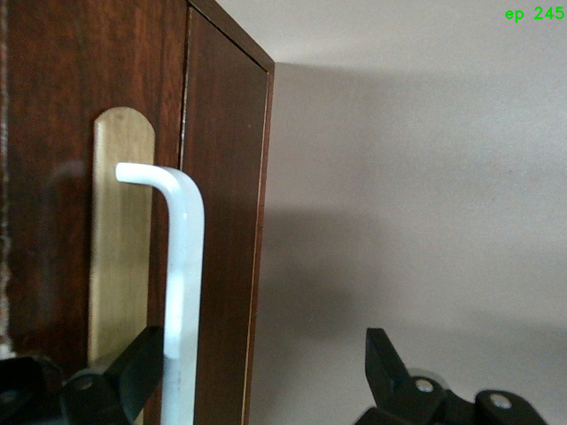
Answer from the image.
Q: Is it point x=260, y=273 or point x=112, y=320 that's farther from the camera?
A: I think point x=260, y=273.
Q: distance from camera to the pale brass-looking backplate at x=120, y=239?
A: It's about 13.6 cm away.
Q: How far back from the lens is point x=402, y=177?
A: Around 24.2 cm.
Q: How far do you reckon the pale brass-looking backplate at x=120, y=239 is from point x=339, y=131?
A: About 17.5 cm, straight-line.
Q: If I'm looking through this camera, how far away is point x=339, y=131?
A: 25.5 cm from the camera.
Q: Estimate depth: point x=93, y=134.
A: Approximately 12.4 cm.
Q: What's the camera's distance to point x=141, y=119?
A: Point x=141, y=119 sits about 14.1 cm away.
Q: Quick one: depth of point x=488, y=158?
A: Depth: 22.4 cm.
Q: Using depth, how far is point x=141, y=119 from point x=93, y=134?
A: Looks like 2.2 cm.
